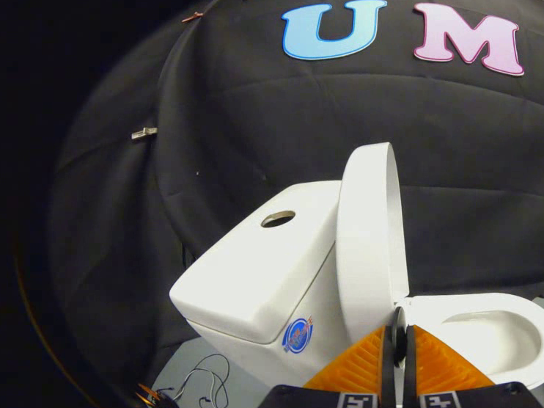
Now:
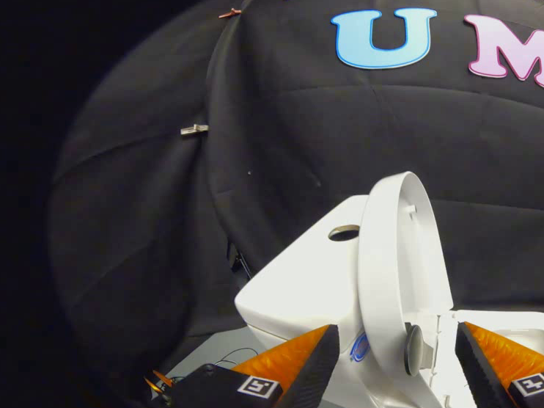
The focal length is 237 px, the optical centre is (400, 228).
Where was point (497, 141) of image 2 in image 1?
[442, 124]
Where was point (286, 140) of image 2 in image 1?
[232, 136]
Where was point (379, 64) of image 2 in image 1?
[323, 54]
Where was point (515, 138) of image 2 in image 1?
[461, 120]
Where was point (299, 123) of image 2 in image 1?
[244, 118]
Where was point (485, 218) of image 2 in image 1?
[434, 202]
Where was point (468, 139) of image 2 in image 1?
[412, 122]
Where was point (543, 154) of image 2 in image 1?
[491, 135]
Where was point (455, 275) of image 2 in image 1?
[412, 261]
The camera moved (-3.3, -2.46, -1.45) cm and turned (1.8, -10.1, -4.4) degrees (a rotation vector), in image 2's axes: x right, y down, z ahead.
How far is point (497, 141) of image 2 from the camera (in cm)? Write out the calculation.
In image 1: (442, 124)
Lens distortion: too large to triangulate
Depth: about 66.9 cm
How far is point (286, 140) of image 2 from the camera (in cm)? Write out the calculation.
In image 1: (232, 136)
Lens distortion: too large to triangulate
Depth: about 74.0 cm
